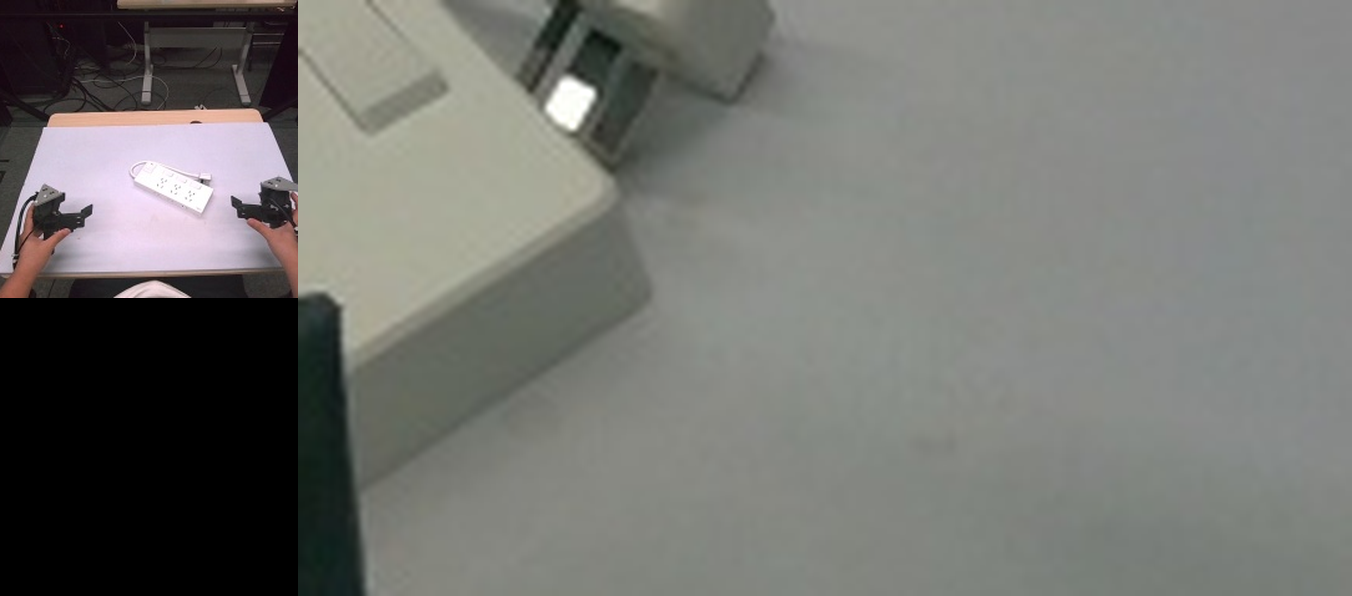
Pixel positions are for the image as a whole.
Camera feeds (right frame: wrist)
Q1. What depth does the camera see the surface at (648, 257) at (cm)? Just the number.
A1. 21.4

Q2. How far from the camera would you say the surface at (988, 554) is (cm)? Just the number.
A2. 18.1

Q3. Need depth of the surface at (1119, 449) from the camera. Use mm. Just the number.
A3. 189

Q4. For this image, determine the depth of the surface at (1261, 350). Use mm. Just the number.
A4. 197

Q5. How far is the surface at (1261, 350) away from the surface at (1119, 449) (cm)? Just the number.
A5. 2.8

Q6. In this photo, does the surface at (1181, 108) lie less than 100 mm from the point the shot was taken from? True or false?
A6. false

